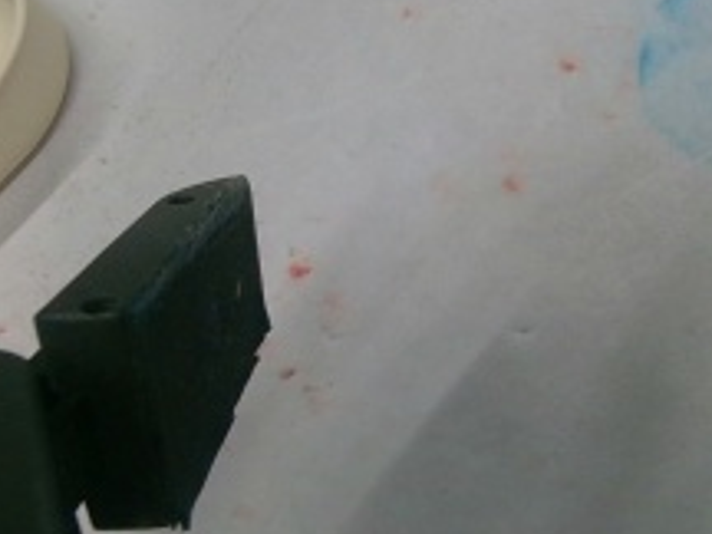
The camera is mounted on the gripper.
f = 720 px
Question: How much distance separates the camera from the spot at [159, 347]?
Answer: 8 centimeters

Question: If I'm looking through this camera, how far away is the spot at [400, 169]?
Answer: 15 centimeters

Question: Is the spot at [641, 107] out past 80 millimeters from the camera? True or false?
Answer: True

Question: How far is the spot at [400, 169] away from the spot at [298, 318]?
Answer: 4 centimeters

